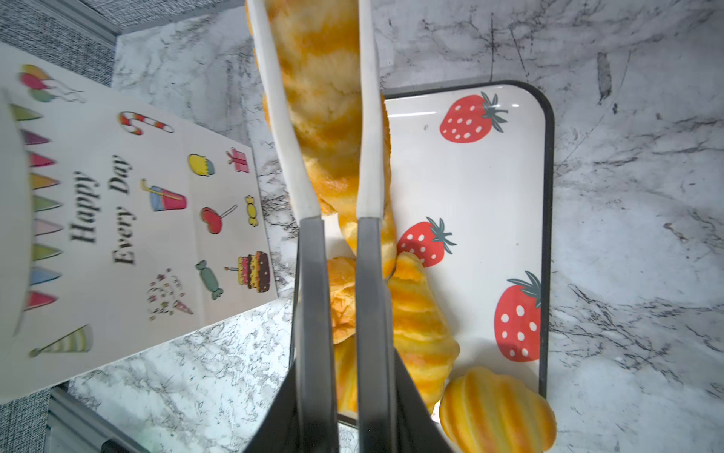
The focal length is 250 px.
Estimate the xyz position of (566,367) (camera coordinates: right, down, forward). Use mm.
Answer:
(199, 129, 232)

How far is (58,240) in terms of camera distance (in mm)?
172

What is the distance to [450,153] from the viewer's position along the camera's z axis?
27.7cm

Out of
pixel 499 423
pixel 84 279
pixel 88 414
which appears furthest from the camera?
pixel 88 414

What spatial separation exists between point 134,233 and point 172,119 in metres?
0.128

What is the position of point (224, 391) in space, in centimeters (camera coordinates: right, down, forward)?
(-18.5, 24.0, 37.3)

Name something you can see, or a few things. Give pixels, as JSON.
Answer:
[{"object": "long braided loaf", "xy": [325, 98]}]

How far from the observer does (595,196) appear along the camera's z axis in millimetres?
233

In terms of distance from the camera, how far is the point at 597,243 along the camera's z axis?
0.230 m

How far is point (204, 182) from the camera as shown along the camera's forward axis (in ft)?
0.958

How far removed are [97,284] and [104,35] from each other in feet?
2.223

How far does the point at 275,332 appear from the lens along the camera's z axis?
0.348 m

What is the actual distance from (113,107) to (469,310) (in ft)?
1.254

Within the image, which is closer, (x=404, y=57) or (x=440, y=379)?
(x=440, y=379)

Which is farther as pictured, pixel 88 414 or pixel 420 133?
pixel 88 414

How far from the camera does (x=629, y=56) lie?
0.230m

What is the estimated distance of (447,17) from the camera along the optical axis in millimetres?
292

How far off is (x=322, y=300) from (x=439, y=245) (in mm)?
233
